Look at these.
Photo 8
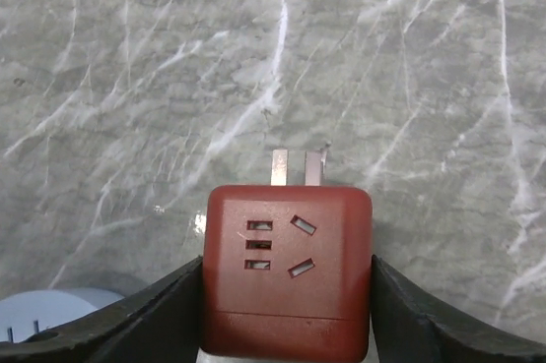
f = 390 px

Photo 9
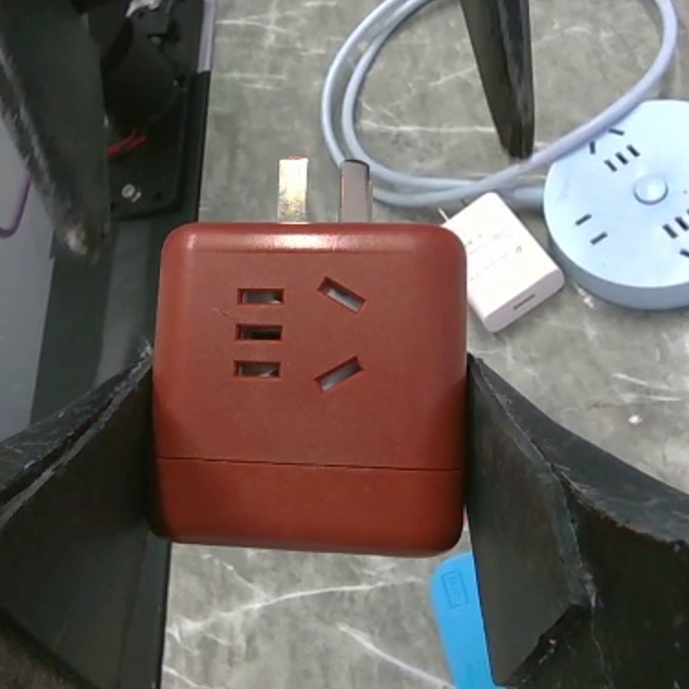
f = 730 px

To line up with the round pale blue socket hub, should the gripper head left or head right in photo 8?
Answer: left
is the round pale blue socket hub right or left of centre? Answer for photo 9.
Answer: right
